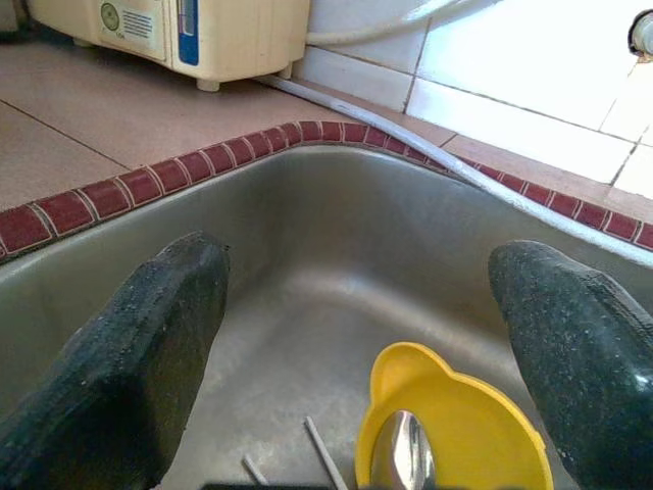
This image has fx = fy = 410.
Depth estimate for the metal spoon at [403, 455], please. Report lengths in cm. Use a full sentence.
The estimated depth of the metal spoon at [403, 455] from the camera is 23.8 cm.
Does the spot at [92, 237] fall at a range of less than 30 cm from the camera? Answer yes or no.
yes
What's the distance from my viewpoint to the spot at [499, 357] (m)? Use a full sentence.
The camera sees the spot at [499, 357] at a depth of 0.327 m.
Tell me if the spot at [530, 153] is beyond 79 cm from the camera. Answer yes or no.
no
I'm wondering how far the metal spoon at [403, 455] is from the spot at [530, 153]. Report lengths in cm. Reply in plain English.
Straight-line distance, the spot at [530, 153] to the metal spoon at [403, 455]: 27.1 cm.
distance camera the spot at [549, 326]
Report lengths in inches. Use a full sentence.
The range from the camera to the spot at [549, 326] is 2.9 in.
